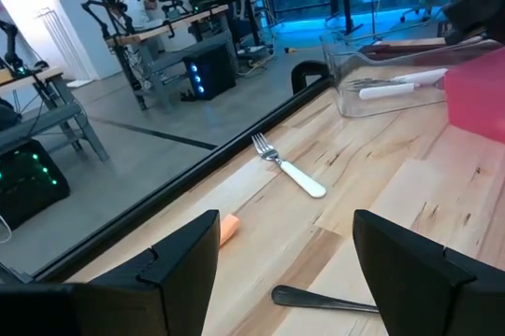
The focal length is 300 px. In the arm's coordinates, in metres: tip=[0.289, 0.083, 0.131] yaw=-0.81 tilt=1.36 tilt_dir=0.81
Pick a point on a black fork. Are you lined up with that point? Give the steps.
Black fork: at (321, 301)
Going straight down, the gripper lands: below the picture
Offset right in the picture ≈ 0.009 m
Offset up in the picture ≈ 0.060 m
Picture right, in the arm's axes = (cos(yaw), sin(yaw)) = (cos(-0.81), sin(-0.81)) = (0.689, -0.724)
Picture up, in the arm's axes = (-sin(yaw), cos(yaw)) = (0.724, 0.689)
Move = offset right * picture right + offset up * picture up = 0.009 * (0.689, -0.724) + 0.060 * (0.724, 0.689) = (0.050, 0.035) m
New position = tip + move = (0.289, 0.083) + (0.050, 0.035) = (0.339, 0.118) m
Distance to move = sqrt(0.050^2 + 0.035^2) = 0.061 m
Lined up (within 0.02 m)? 0.061 >= 0.02, so no
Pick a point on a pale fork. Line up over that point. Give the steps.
Pale fork: at (288, 168)
Going straight down, the gripper lands: below the picture
Offset right in the picture ≈ -0.001 m
Offset up in the picture ≈ 0.245 m
Picture right, in the arm's axes = (cos(yaw), sin(yaw)) = (cos(-0.81), sin(-0.81)) = (0.689, -0.724)
Picture up, in the arm's axes = (-sin(yaw), cos(yaw)) = (0.724, 0.689)
Move = offset right * picture right + offset up * picture up = -0.001 * (0.689, -0.724) + 0.245 * (0.724, 0.689) = (0.177, 0.170) m
New position = tip + move = (0.289, 0.083) + (0.177, 0.170) = (0.466, 0.253) m
Distance to move = sqrt(0.177^2 + 0.170^2) = 0.245 m
Lined up before the move (within 0.02 m)? 0.245 >= 0.02, so no
